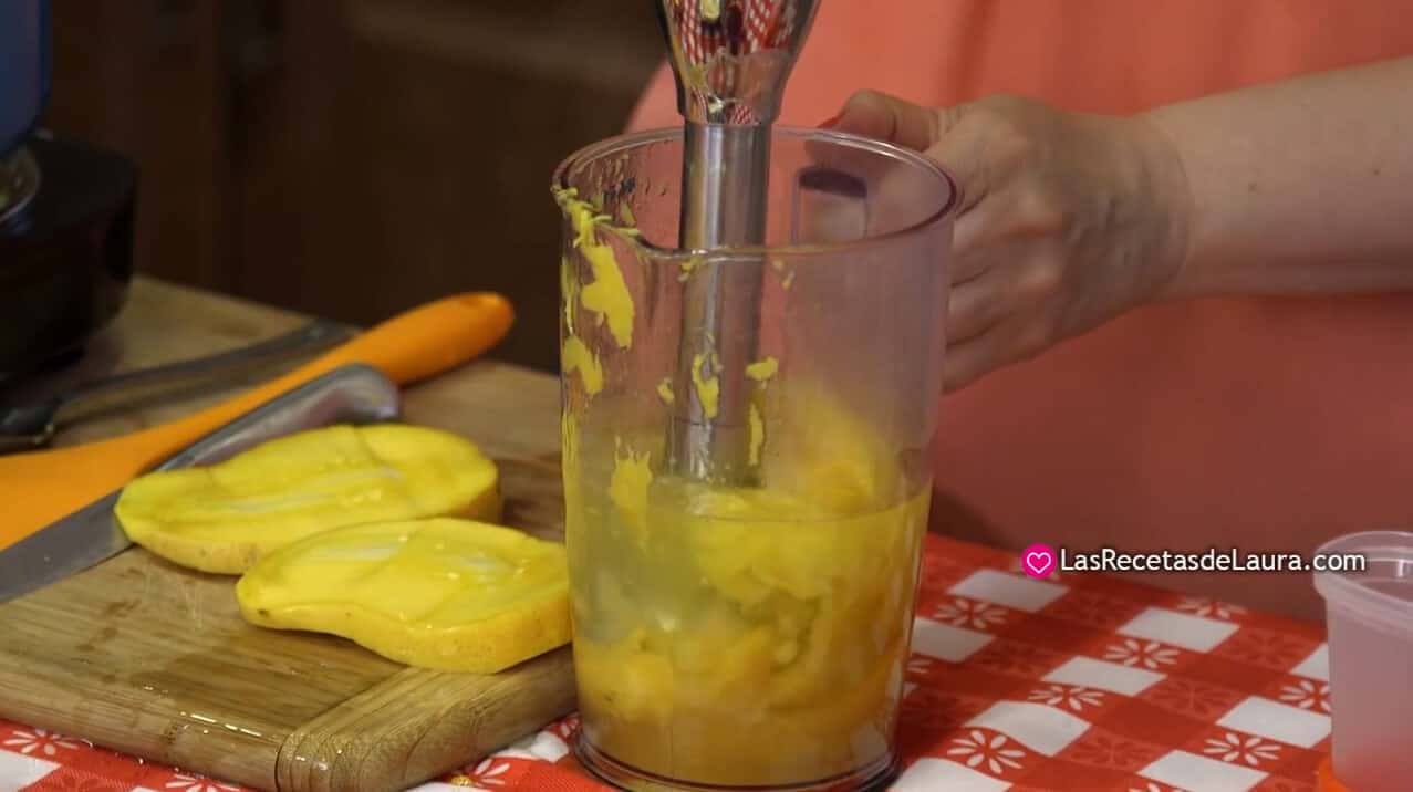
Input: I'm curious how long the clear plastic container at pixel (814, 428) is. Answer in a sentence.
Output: It's 17.4 cm long.
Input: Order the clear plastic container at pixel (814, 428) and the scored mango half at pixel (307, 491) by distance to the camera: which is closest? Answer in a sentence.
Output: The clear plastic container sits closer.
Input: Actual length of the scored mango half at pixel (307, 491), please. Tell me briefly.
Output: Estimated 11.8 cm.
